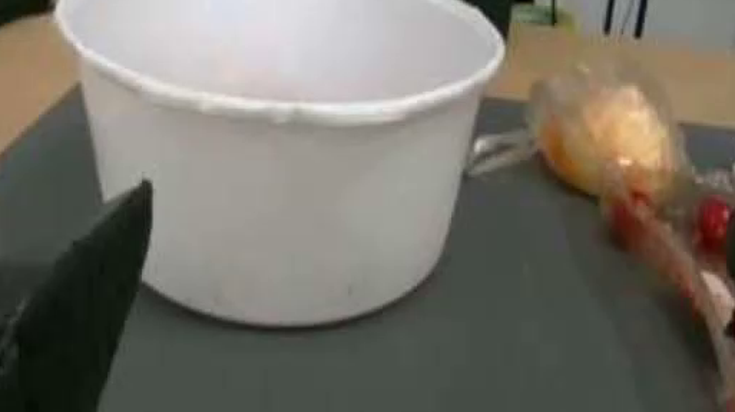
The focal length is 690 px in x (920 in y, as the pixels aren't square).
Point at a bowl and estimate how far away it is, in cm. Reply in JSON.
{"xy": [282, 133], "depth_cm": 26.6}
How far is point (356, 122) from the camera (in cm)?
26.6
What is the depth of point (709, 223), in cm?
41.2
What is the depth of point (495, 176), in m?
0.47
